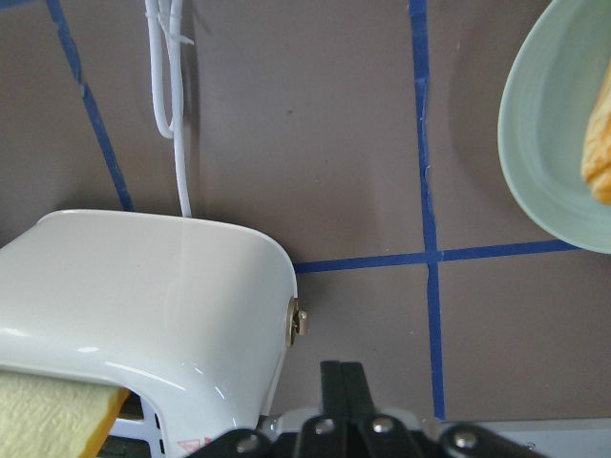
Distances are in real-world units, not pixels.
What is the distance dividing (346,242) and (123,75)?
210mm

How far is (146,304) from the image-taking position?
0.264 meters

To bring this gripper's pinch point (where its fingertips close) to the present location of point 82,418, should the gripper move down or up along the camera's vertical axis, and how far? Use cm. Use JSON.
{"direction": "down", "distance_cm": 4.5}

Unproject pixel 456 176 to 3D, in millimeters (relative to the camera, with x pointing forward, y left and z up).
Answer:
(322, -108, 39)

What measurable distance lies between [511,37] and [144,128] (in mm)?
264

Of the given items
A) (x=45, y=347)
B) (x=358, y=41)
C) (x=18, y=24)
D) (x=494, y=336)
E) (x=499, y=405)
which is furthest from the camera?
(x=499, y=405)

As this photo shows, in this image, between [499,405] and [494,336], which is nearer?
[494,336]

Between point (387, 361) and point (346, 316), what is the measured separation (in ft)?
0.200

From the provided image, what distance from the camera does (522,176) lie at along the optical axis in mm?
300

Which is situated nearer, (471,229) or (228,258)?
(228,258)

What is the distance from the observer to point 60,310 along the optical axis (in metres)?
0.257

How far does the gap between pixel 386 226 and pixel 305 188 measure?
0.231ft

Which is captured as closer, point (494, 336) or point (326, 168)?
point (326, 168)

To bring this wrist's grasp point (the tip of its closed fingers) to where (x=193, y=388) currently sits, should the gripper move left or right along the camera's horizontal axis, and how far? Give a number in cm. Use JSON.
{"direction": "left", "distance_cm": 7.1}

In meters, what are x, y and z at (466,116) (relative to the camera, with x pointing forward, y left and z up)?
(0.303, -0.108, 0.077)

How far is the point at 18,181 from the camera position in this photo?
38.0 centimetres

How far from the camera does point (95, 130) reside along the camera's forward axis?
1.142 ft

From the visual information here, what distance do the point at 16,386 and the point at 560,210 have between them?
360mm

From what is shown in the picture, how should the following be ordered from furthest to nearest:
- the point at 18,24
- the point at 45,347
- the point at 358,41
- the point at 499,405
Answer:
the point at 499,405 → the point at 18,24 → the point at 358,41 → the point at 45,347

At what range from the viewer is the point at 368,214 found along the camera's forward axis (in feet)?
1.135

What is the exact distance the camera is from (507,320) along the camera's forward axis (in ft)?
1.219

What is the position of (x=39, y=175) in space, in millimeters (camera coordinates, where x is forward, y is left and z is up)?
(373, 225, 46)

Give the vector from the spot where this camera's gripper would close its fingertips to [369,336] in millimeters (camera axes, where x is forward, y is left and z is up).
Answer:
(238, -44, -39)

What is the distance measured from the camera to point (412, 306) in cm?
37.8

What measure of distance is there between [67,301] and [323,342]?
22.2 cm

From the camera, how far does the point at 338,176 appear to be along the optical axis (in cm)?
33.5

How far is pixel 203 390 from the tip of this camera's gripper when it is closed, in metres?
0.103
